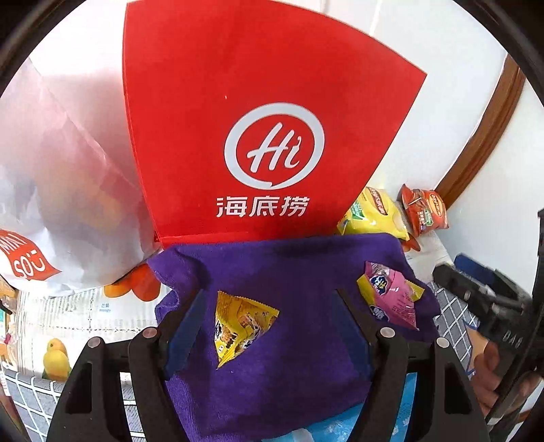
the point at (159, 79) camera range (inches) = 3.4
farther from camera (the point at (114, 173) vs the point at (212, 98)) = point at (114, 173)
farther one between the point at (154, 262) and the point at (211, 238) = point at (211, 238)
the point at (397, 98) depth (inches) = 4.9
